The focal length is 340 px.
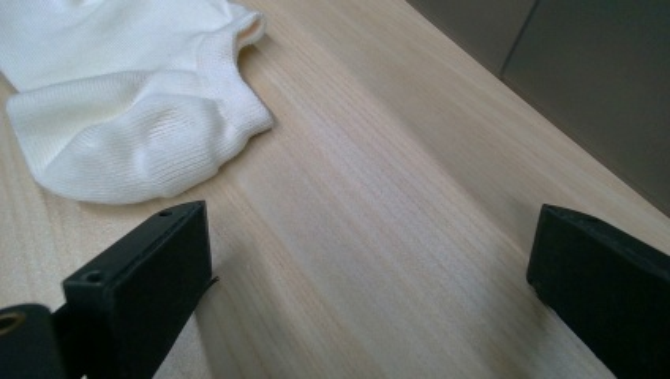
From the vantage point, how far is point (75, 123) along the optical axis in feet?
0.346

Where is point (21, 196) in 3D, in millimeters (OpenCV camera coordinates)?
(-100, 2, 109)

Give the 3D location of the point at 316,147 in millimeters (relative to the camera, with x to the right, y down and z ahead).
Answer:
(-6, -14, 117)

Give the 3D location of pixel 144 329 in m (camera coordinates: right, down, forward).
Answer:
(-0.032, 0.024, 0.057)

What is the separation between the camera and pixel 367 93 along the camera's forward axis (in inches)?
5.06

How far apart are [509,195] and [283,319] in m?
0.078

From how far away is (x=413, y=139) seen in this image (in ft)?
0.389

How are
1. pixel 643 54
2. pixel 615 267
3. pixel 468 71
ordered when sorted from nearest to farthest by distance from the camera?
pixel 615 267
pixel 643 54
pixel 468 71

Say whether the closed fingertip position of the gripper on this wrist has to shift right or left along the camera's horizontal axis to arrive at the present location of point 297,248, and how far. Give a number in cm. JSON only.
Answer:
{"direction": "left", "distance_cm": 2.0}

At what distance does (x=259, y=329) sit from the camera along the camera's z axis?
0.091 metres

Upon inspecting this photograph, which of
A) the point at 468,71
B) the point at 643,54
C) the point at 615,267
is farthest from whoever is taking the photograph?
the point at 468,71

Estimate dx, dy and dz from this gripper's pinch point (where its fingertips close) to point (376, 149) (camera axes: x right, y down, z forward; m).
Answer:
(0.006, -0.020, 0.004)

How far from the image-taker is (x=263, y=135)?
4.73 inches

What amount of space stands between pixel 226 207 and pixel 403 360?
0.219 feet

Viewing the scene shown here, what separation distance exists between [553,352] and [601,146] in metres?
0.068

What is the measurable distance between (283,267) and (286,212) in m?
0.017

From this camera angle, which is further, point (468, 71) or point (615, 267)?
point (468, 71)

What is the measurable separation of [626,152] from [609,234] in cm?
5.8

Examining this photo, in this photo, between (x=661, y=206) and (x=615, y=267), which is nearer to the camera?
(x=615, y=267)

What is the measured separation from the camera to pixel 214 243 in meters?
0.101

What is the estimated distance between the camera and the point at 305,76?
0.133 metres

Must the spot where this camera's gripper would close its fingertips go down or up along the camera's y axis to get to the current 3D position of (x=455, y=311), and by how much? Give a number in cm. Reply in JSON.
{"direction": "down", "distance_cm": 2.6}

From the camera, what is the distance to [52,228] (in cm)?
10.4

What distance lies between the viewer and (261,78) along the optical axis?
0.133 m

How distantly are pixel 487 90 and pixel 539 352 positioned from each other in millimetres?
90

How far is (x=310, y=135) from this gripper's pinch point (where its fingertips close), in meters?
0.032
